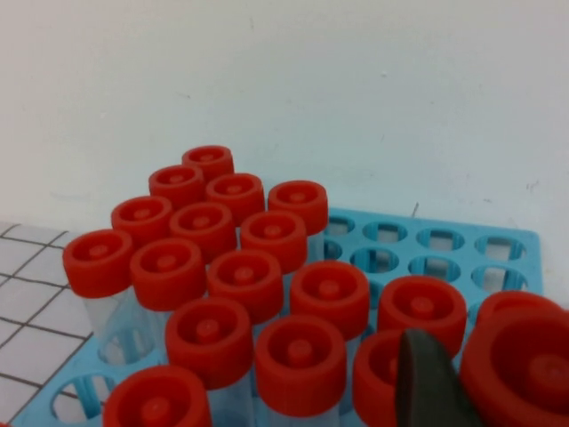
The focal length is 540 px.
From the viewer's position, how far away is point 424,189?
0.32 meters

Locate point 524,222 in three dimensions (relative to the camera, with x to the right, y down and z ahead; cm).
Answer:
(14.1, 0.2, 30.7)

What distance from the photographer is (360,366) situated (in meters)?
0.16

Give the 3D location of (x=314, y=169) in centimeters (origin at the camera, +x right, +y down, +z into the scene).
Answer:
(2.3, -3.1, 33.6)

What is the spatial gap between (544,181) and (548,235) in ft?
0.11

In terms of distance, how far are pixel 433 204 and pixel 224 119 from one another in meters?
0.14

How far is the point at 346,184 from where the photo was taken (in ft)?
1.09

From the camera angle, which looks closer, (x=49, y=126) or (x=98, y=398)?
(x=98, y=398)

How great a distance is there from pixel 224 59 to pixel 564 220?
21.4 cm

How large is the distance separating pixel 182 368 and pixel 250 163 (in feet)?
0.68

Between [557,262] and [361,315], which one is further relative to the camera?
[557,262]

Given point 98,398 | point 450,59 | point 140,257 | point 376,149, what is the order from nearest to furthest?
point 140,257, point 98,398, point 450,59, point 376,149

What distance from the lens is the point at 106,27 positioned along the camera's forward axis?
336 millimetres

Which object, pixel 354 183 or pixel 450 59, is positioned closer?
pixel 450 59

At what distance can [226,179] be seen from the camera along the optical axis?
264mm

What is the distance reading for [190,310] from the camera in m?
0.18

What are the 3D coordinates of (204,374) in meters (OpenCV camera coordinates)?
(-0.022, 0.048, 0.166)

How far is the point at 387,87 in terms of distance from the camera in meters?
0.30

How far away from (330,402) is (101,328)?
0.11 meters

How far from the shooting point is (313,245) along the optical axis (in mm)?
260

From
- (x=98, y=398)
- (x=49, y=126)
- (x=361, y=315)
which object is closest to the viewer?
(x=361, y=315)

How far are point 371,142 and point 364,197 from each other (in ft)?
0.12

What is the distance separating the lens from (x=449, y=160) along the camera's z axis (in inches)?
12.04
